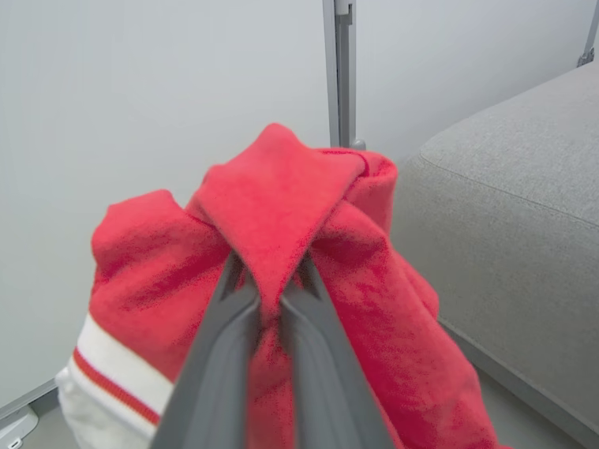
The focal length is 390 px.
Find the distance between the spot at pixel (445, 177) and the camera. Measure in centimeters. The camera is 50.1 cm from the spot at pixel (445, 177).
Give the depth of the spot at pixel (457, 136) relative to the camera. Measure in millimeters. 543 mm, roughly.
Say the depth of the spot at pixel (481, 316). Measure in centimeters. Estimated at 49.8 cm.
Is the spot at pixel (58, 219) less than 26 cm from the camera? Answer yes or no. No.
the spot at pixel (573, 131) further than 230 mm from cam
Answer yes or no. Yes.
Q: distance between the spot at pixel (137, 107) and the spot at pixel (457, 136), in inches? About 17.5 in.
